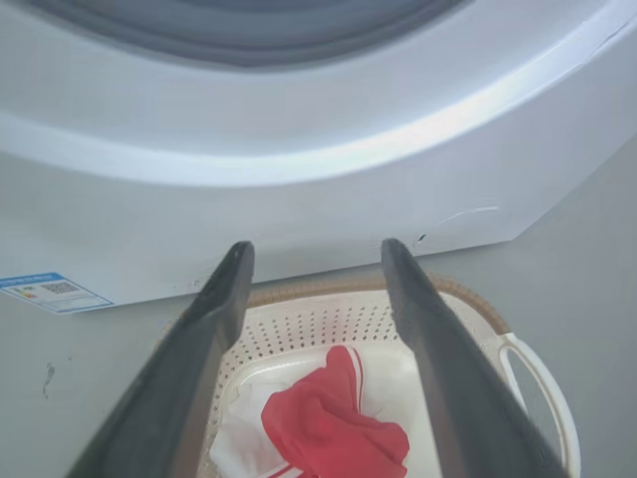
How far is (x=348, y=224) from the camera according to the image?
12.74 inches

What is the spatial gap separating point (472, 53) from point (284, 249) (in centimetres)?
23.8

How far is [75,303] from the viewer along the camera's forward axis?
1.269ft

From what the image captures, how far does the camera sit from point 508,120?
0.753 ft

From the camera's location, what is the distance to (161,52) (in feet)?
0.566

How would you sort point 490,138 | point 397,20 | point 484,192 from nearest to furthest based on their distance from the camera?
point 397,20 → point 490,138 → point 484,192

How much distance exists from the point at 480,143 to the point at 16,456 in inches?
22.53

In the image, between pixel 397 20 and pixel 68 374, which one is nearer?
pixel 397 20

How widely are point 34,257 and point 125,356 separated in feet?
0.600

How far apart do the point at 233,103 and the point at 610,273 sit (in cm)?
57.1

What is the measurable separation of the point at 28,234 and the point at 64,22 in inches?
7.07

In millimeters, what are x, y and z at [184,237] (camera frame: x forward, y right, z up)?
(298, -121, 1)

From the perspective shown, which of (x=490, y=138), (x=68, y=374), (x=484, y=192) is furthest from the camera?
(x=68, y=374)

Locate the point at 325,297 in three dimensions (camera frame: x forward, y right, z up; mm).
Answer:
(303, 6, -53)

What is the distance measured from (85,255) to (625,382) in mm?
629

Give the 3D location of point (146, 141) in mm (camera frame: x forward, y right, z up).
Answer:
(220, -116, 66)

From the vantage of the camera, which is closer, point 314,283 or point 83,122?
point 83,122

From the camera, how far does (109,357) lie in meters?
0.412

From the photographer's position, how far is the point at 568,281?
0.463 meters

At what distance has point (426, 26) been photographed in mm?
182

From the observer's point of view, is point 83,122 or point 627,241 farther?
point 627,241

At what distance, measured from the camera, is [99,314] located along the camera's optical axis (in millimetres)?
436

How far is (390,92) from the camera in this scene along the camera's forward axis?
21.9 centimetres
